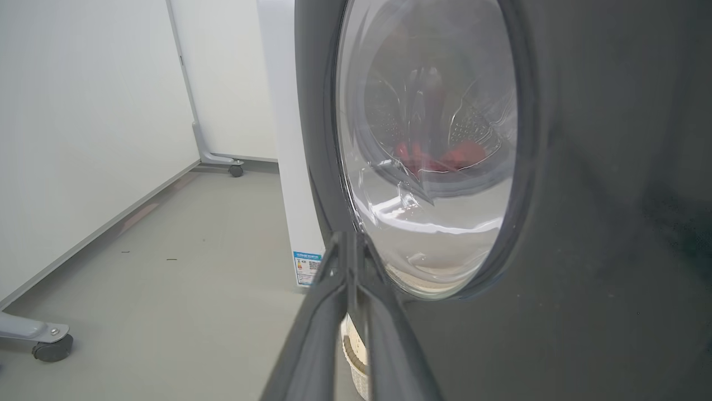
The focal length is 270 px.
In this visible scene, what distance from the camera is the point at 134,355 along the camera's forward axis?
503mm

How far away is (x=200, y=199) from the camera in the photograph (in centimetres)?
105.2

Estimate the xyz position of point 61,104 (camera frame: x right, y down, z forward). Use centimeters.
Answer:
(-71.6, -23.5, 63.3)

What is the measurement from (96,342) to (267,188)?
0.73 m

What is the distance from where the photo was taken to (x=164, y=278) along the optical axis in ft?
2.25

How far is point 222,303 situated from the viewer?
62.4 centimetres

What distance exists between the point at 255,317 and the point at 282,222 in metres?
0.38

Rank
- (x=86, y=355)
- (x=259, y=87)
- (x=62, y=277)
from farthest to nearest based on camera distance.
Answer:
(x=259, y=87), (x=62, y=277), (x=86, y=355)

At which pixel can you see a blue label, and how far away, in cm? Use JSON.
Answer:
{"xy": [307, 267], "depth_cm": 60.2}

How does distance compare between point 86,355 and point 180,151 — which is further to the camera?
point 180,151

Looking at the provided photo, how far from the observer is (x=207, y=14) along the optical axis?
941 millimetres

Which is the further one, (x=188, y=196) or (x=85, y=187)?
(x=188, y=196)

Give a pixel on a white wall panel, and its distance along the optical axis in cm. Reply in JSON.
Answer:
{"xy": [81, 138], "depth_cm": 69.4}

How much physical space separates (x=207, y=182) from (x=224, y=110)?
318 mm

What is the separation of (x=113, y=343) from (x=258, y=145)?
84.9 cm

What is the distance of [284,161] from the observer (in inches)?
19.07

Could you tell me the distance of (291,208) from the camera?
532 mm

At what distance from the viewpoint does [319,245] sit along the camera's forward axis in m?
0.56

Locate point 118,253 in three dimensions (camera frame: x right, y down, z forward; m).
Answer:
(-0.698, 0.155, 0.768)
